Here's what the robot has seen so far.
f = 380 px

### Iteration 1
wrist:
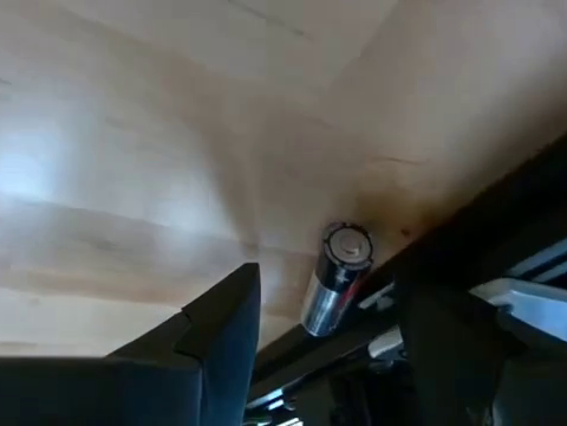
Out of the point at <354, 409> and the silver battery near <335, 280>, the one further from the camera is the point at <354, 409>.

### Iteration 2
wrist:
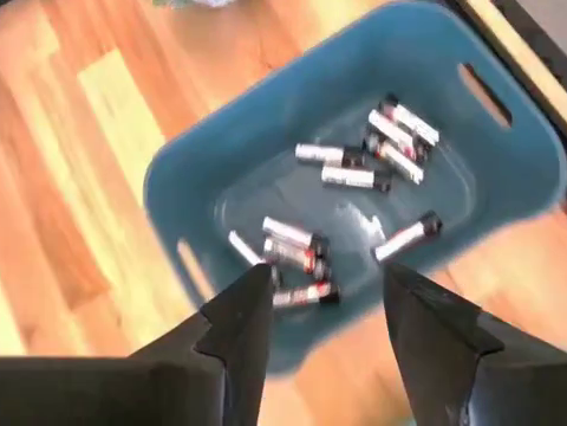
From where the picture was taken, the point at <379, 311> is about 10.3 in away.
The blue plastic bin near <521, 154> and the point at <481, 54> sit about 2.3 in from each other.
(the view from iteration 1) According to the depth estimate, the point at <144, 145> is 2.9 in from the camera.

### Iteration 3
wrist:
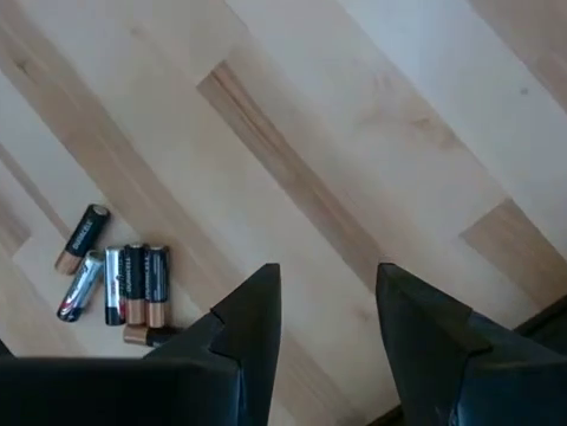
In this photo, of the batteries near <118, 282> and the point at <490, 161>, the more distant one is the batteries near <118, 282>.
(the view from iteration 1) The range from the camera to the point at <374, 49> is 2.5 in.
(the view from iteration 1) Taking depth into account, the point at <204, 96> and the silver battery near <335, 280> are 2.4 in apart.
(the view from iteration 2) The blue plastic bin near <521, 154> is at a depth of 8.3 in.
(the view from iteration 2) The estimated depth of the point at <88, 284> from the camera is 11.8 in.
